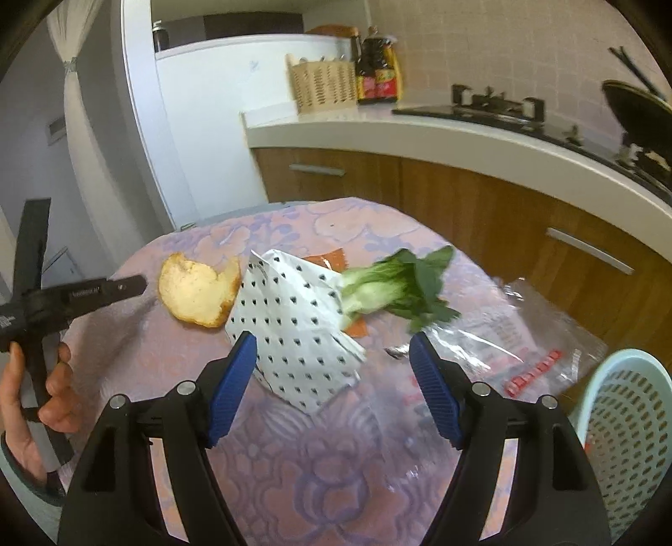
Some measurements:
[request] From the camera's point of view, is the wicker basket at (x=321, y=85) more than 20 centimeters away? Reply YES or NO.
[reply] YES
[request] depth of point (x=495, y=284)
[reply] 19.9 centimeters, roughly.
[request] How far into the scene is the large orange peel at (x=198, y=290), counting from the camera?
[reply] Looks like 23.8 centimeters.
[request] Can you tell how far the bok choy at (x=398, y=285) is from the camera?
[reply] 18.0 centimeters or so.
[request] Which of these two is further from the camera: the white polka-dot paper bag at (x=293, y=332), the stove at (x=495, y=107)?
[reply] The more distant is the stove.
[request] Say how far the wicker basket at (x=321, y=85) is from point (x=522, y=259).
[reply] Roughly 59.6 centimeters.
